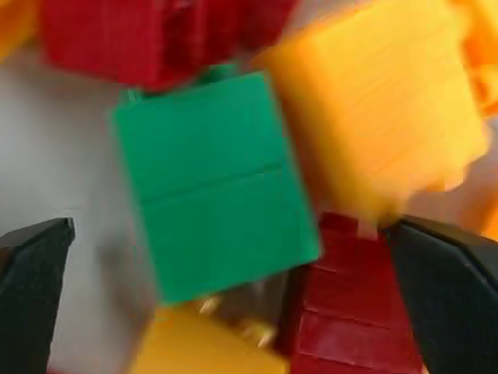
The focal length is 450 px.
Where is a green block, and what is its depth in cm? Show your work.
Position in the image: (215, 186)
Edges: (186, 86), (244, 282)
Size in the image = √((244 − 186)² + (282 − 86)²) = 204 px
Actual size ≈ 4.1 cm
Distance = focal length × actual size / size in the image = 450 × 4.1 / 204 = 9.0 cm
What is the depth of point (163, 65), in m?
0.088
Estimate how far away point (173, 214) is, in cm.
9.0
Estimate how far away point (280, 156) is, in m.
0.091
